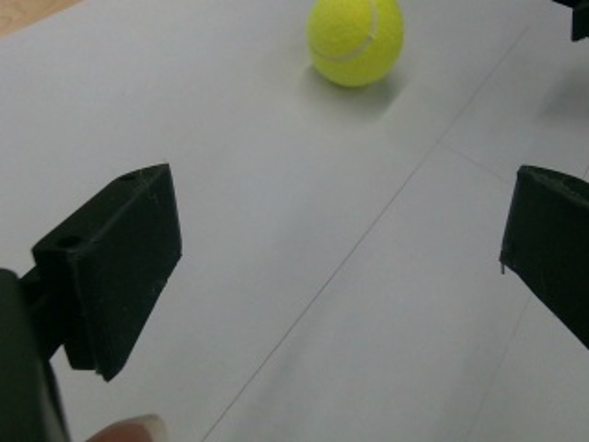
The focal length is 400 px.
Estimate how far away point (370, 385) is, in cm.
18.4
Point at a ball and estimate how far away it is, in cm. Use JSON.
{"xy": [356, 37], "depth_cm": 24.6}
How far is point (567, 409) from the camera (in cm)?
18.6
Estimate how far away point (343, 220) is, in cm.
23.1
